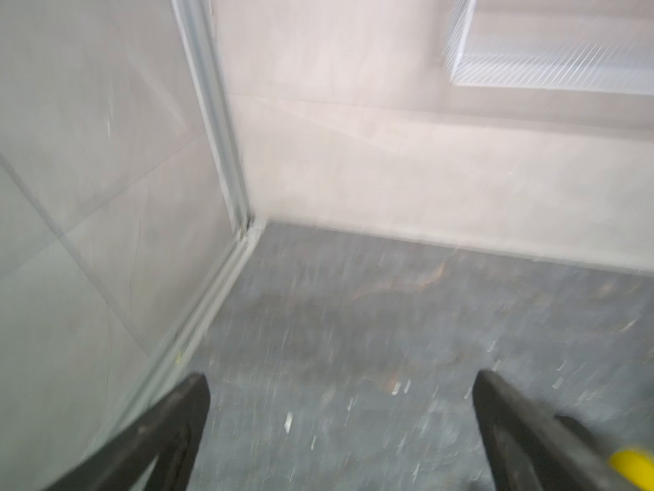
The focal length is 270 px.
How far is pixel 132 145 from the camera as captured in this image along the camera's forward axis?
33.6 cm

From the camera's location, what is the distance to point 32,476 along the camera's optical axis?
28.9 centimetres

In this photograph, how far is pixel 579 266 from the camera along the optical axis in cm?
45.6

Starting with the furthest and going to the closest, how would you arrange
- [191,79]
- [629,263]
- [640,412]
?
1. [629,263]
2. [191,79]
3. [640,412]

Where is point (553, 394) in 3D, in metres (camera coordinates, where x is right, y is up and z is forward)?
(0.270, -0.165, 0.317)

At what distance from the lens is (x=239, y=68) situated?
0.437 meters

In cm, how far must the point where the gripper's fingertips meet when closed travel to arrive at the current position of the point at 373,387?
26.5

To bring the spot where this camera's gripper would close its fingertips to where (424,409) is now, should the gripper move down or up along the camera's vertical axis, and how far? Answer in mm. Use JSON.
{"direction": "down", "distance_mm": 126}

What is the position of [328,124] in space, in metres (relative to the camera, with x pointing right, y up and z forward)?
(0.004, 0.191, 0.456)

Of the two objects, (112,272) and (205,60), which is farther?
(205,60)

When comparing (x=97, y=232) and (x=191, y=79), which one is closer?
(x=97, y=232)

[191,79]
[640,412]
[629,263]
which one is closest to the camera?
[640,412]

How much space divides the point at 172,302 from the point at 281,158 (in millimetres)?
290

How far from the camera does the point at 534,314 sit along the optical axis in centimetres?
39.3

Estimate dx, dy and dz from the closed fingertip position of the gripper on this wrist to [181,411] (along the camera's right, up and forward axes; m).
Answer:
(-0.047, 0.002, -0.011)

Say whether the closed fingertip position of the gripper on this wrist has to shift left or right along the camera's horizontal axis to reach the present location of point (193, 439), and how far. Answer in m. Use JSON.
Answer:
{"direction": "left", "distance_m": 0.047}

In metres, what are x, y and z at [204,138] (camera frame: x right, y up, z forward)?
(-0.195, 0.161, 0.449)

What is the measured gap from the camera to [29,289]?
10.44 inches

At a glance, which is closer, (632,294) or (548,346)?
(548,346)

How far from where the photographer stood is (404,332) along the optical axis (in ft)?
1.246

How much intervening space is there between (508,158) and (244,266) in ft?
1.523

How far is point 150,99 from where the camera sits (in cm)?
34.8

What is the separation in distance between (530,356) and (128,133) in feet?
1.841

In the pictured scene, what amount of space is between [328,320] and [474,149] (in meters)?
0.340

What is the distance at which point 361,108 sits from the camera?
1.403ft

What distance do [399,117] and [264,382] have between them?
0.400m

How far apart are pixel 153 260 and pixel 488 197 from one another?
0.533 m
